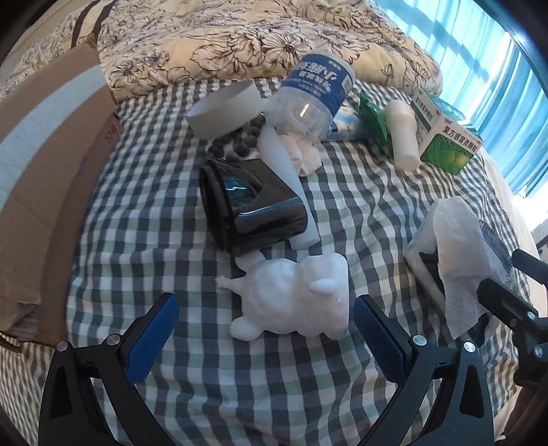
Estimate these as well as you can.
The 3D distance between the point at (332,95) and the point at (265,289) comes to 6.6 inches.
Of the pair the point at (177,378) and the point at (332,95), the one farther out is the point at (332,95).
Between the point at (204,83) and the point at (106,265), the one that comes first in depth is the point at (106,265).
